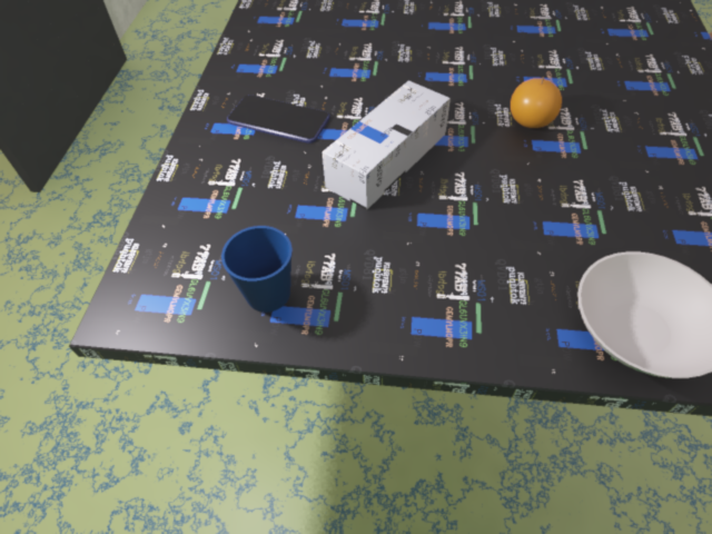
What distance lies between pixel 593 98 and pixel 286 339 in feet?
2.131

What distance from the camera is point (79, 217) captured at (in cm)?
180.5

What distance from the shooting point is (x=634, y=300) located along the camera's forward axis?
632 mm

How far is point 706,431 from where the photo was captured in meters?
1.319

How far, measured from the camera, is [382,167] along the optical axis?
709 millimetres

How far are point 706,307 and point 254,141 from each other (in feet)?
2.124

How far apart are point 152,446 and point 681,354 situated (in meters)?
1.196

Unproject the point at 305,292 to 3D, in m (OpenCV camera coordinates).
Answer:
(-0.063, 0.031, 0.656)

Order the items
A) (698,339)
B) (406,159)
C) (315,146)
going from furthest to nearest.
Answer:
(315,146), (406,159), (698,339)

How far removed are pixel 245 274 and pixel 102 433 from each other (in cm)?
96.8

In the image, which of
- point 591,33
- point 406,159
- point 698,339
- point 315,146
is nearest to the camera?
point 698,339

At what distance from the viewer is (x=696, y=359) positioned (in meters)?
0.567

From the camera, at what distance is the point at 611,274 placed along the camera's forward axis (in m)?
0.632

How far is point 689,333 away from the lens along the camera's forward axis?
598mm

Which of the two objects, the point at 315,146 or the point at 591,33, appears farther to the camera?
the point at 591,33

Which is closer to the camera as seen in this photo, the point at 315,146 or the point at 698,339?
the point at 698,339

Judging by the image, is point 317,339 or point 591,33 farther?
point 591,33

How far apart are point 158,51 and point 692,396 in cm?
250.1

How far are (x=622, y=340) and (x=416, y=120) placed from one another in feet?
1.278

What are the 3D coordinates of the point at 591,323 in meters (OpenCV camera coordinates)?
(0.266, 0.064, 0.600)

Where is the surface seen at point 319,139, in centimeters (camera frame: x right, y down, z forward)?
(-5.6, -19.9, 82.8)

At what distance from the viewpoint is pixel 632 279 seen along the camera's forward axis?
635 mm

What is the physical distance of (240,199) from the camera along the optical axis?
2.473 ft
